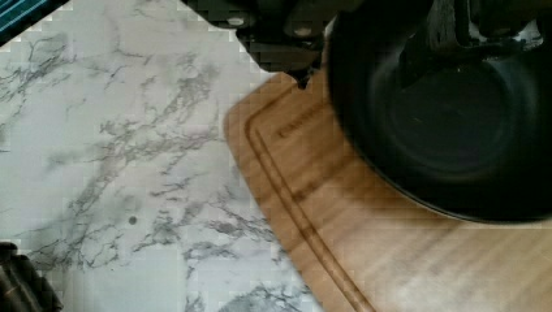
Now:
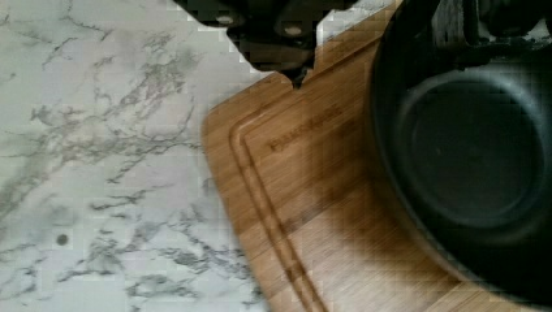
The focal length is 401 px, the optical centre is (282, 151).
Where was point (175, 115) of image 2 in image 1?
[205, 117]
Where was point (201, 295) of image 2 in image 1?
[239, 256]
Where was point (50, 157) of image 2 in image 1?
[117, 159]
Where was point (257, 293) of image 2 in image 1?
[282, 251]
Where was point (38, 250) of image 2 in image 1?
[116, 229]
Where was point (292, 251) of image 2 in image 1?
[303, 215]
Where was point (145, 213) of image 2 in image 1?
[191, 196]
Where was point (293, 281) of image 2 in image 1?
[307, 239]
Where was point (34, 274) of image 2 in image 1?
[116, 247]
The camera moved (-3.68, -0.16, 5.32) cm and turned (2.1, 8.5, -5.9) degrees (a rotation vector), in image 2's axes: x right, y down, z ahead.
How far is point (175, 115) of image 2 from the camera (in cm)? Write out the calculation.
Same point in image 1: (205, 117)
Lens distortion: small
Corrected for the turn = (205, 117) rotated by (-2.1, -8.5, 5.9) degrees = (145, 120)
Shift in x = 145 - 175 = -30 px
Pixels from centre = 145 - 282 = -137 px
Depth = (focal length * move right - pixels from centre * move ahead) / shift = (401 * (-3.68) - (-137) * 5.32) / (-30) = (-1475.68 - (-728.84)) / (-30) = -746.84 / (-30) = 24.9 cm
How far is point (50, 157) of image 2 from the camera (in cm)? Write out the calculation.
Same point in image 1: (117, 159)
Lens distortion: small
Corrected for the turn = (117, 159) rotated by (-2.1, -8.5, 5.9) degrees = (42, 153)
Shift in x = 42 - 50 = -8 px, too small to triangulate
Depth by eye ≈ 24.0 cm
